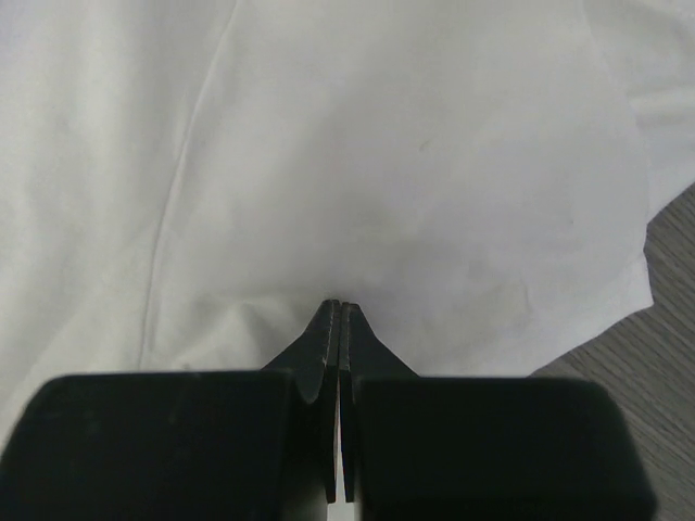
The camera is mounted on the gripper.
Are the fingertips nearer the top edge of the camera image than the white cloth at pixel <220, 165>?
No
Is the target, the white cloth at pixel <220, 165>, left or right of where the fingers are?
Left
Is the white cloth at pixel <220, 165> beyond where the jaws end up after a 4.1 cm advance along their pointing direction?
No
